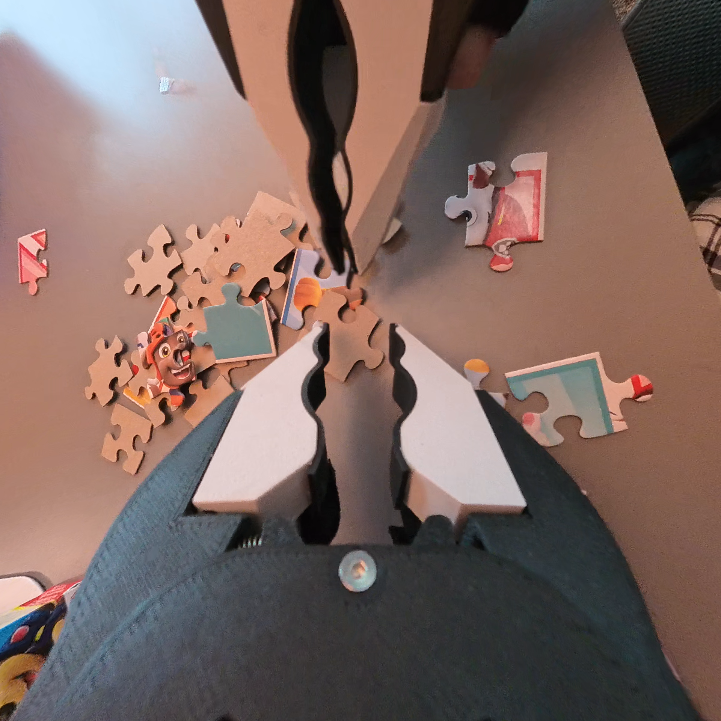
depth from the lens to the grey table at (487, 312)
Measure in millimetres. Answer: 141 mm
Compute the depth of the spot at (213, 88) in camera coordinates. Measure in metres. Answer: 0.191 m
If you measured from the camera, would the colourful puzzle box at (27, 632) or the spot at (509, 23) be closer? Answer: the spot at (509, 23)
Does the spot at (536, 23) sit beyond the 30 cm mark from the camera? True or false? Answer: false
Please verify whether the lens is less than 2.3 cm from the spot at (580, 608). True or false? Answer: false
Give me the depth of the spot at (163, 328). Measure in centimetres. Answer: 18.9 cm
